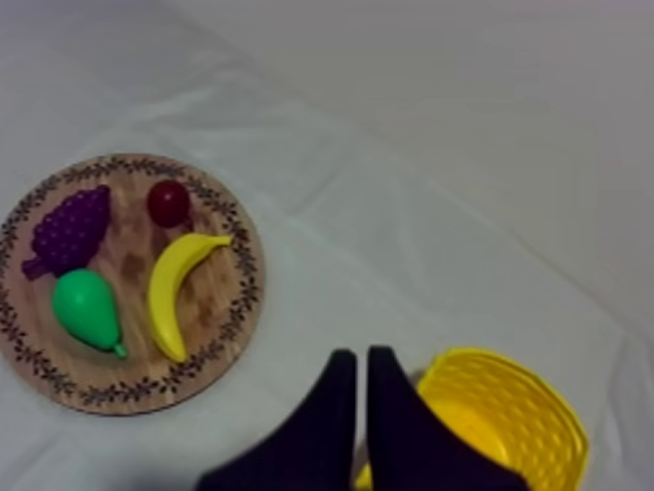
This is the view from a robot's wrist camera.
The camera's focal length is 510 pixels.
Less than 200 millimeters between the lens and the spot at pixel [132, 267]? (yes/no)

no

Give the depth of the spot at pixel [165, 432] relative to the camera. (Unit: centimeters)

41.9 centimeters

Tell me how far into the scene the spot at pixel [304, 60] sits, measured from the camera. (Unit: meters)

0.666 meters

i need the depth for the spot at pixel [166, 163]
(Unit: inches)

22.2 inches

